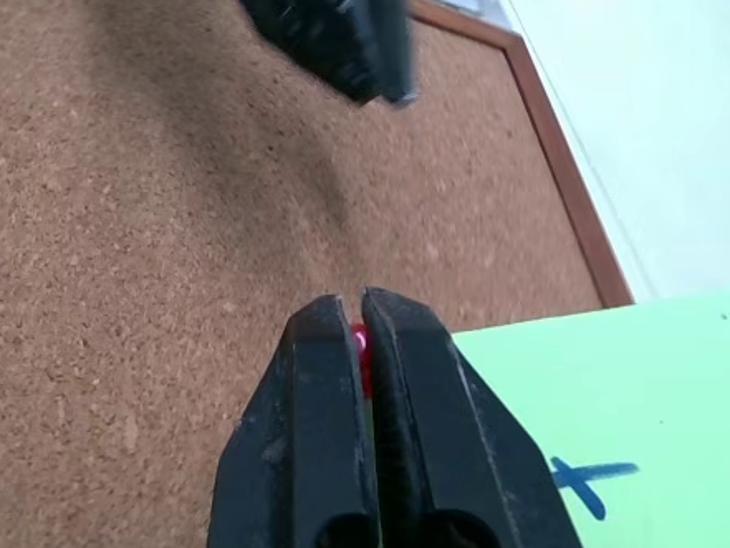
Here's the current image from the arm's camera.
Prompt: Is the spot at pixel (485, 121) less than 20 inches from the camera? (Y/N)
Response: Y

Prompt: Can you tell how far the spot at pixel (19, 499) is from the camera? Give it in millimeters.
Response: Around 134 millimeters.

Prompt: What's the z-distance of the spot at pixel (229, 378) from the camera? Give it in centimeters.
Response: The spot at pixel (229, 378) sits about 17.4 centimeters away.

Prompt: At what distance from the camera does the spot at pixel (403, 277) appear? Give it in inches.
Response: The spot at pixel (403, 277) sits about 8.9 inches away.

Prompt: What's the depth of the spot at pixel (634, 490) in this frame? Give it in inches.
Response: Looks like 4.5 inches.

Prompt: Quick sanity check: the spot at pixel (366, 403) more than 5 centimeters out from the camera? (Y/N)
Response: Y

